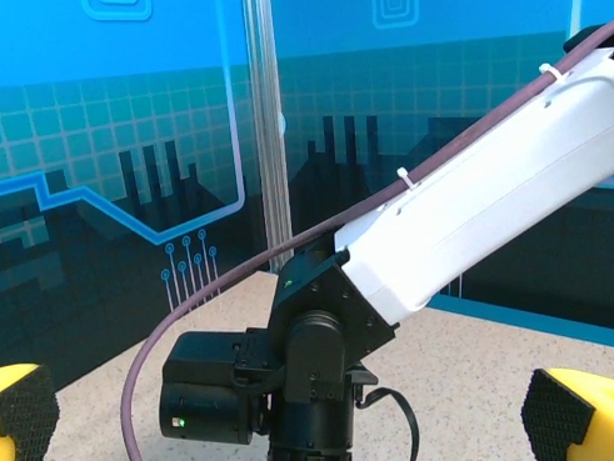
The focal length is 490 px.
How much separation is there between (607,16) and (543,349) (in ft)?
1.408

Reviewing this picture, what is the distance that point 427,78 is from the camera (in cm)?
74.9

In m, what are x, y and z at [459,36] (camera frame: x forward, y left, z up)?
(0.705, -0.220, 0.281)

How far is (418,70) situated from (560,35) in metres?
0.196

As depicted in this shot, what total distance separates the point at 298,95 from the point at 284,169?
14.5 centimetres

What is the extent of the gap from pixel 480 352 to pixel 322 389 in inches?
17.98

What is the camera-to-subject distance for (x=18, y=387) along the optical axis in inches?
3.21

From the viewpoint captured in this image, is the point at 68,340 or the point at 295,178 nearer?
the point at 68,340

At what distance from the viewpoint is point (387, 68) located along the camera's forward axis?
77.9 centimetres

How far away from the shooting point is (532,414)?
0.314 feet

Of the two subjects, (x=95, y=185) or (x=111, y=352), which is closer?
(x=95, y=185)

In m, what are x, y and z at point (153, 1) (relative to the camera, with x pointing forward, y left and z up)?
(0.703, 0.230, 0.343)

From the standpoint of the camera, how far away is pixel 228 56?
84.3 centimetres

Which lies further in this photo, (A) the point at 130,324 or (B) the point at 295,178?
(B) the point at 295,178

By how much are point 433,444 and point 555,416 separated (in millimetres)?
483

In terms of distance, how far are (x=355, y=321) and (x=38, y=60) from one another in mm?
539

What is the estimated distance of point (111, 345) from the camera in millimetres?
713

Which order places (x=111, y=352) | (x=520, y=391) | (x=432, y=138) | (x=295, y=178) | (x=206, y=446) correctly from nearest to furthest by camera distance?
(x=206, y=446)
(x=520, y=391)
(x=111, y=352)
(x=432, y=138)
(x=295, y=178)

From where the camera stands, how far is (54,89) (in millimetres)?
600

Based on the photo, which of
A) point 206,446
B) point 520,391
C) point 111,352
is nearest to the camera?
point 206,446

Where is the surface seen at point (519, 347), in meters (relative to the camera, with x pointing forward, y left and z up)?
(0.674, -0.286, -0.158)

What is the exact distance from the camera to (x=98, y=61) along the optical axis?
645 millimetres

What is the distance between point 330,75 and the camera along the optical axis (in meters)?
0.838
